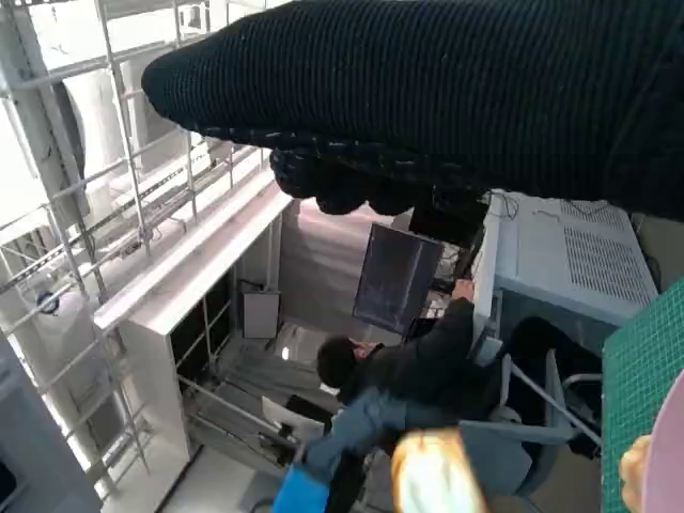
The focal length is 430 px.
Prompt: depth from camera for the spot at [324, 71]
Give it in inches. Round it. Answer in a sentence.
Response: The z-distance from the camera to the spot at [324, 71] is 3 in.

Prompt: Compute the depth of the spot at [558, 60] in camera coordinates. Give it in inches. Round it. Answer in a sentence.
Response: The z-distance from the camera to the spot at [558, 60] is 2 in.

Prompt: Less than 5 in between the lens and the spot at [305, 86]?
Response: yes

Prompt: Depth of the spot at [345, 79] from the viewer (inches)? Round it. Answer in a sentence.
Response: The distance between the camera and the spot at [345, 79] comes out to 3 in.

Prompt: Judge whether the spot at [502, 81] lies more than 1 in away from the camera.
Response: yes

